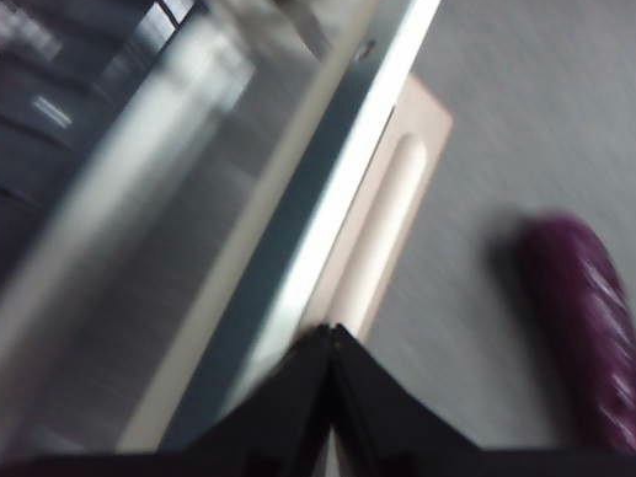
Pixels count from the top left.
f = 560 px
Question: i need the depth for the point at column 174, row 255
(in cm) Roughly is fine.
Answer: That's 28cm.

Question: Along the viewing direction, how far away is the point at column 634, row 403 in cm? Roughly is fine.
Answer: Depth: 24cm.

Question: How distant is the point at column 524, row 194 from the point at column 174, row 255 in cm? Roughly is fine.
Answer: Roughly 19cm in a straight line.

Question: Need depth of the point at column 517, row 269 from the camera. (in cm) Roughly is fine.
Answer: I'd estimate 29cm.

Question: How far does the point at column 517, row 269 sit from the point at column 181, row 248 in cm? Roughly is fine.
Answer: 17cm

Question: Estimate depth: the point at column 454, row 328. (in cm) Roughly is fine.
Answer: It's about 28cm away.

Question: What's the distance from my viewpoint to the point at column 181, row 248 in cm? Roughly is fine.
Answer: It's roughly 28cm from the lens.

